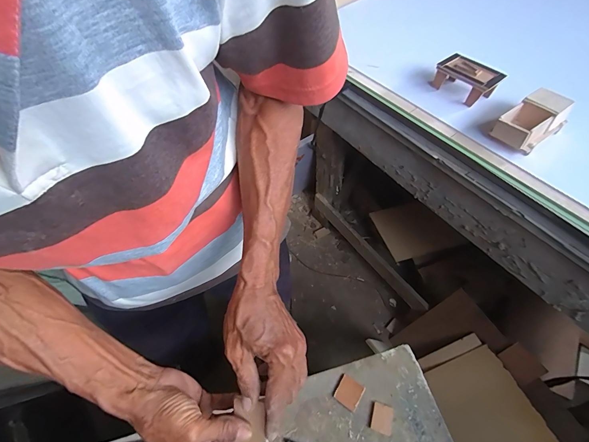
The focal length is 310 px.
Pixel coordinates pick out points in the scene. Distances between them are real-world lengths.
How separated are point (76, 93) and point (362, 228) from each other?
1.257 metres

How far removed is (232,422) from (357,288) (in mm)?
927

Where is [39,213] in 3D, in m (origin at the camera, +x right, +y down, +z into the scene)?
(-0.159, -0.004, 0.196)

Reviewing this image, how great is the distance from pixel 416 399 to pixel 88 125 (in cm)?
55.2

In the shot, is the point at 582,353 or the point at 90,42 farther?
the point at 582,353

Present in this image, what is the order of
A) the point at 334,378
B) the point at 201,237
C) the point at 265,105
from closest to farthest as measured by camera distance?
the point at 265,105 → the point at 201,237 → the point at 334,378

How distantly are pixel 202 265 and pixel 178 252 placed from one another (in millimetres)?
58

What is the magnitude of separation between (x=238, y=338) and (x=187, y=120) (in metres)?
0.199

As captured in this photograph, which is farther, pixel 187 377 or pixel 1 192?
pixel 187 377

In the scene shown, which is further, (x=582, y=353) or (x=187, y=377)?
(x=582, y=353)

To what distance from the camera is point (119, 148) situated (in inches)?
7.40

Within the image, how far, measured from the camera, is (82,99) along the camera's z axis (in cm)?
15.7

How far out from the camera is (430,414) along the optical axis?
1.555 ft

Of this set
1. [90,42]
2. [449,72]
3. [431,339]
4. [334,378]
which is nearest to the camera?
[90,42]

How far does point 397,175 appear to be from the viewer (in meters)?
0.741

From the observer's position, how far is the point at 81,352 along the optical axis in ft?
0.951

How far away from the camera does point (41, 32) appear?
0.129 metres

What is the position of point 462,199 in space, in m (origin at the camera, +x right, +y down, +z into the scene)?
(0.335, -0.043, 0.617)

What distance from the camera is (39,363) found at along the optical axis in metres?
0.278

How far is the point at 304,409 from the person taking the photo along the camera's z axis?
1.613ft

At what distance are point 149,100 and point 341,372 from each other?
49.2 cm

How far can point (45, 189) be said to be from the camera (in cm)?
18.5

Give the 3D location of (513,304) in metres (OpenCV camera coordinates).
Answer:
(0.725, 0.276, 1.018)
